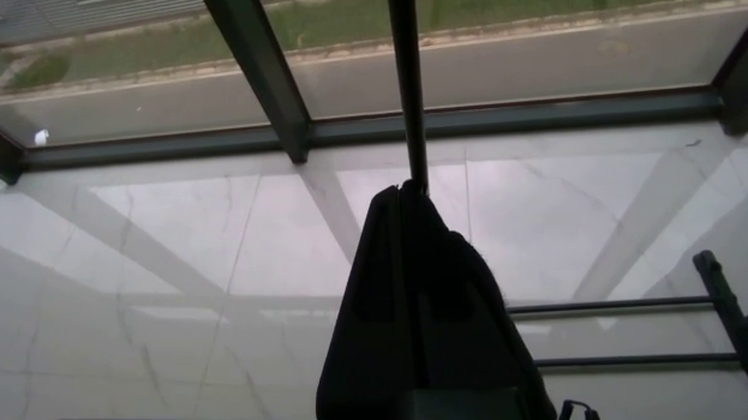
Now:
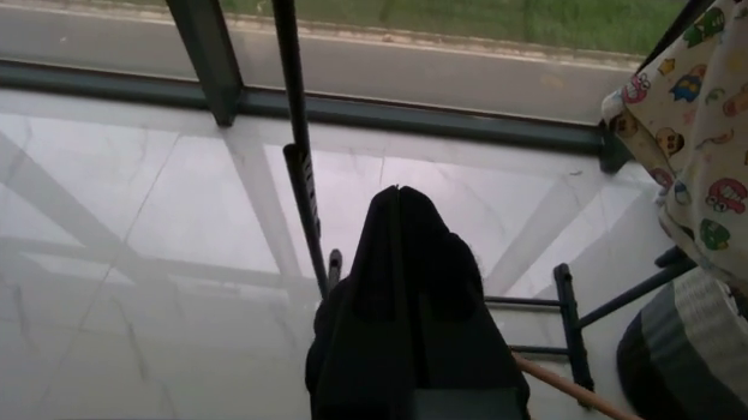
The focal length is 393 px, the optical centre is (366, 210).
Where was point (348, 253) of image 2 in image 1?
hidden
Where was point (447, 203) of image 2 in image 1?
[546, 203]
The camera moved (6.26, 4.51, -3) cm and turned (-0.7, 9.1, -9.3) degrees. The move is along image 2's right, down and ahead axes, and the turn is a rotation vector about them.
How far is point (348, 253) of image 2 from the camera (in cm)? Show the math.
In image 1: hidden, so can't triangulate
Depth by eye ~ 92.5 cm
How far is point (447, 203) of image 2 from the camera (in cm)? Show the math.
In image 1: (546, 203)
Lens distortion: small
With the camera's turn undone = (546, 203) rotated by (0.7, -9.1, 9.3) degrees = (475, 221)
Disparity in x = 475 - 447 = 28 px
Pixels from centre = 475 - 366 = 109 px
Depth = (focal length * move right - pixels from centre * move ahead) / disparity = (393 * 6.26 - 109 * (-3)) / 28 = (2460.18 - (-327)) / 28 = 2787.18 / 28 = 99.5 cm
